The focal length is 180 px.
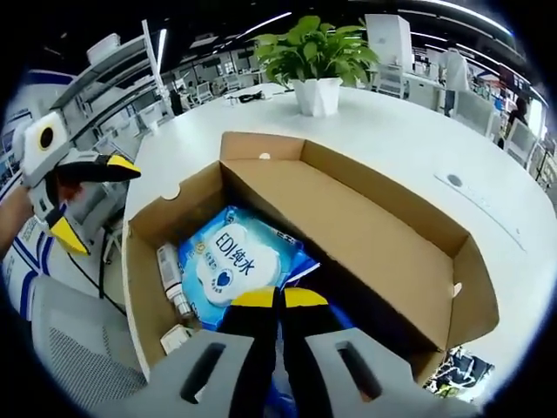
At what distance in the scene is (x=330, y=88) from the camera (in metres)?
0.456

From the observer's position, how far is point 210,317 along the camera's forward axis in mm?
120

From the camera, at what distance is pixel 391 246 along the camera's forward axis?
0.137 metres

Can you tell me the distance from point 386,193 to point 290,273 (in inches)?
6.75

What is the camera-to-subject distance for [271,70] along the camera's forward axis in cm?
48.7

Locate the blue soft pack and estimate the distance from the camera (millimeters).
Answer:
[236,261], 152 millimeters

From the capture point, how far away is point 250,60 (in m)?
4.917

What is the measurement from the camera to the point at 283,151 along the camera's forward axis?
29.1cm

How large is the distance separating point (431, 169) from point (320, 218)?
1.035 feet

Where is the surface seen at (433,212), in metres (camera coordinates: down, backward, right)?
(0.007, -0.161, 0.184)

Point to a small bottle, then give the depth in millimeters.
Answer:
[170, 279], 178 millimeters

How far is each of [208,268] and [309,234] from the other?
0.105 metres

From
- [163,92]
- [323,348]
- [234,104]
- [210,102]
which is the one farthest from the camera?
[163,92]

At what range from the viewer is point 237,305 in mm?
83

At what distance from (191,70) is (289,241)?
22.733ft

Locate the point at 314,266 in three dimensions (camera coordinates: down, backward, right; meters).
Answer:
(0.042, -0.119, 0.024)

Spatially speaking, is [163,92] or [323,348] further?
[163,92]

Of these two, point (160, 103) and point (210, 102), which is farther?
point (160, 103)

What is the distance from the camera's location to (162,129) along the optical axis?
100.1 centimetres

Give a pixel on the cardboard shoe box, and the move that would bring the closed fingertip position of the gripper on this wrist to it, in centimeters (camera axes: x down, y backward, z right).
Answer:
(174, 205), offset (-5.7, -8.4, -14.8)
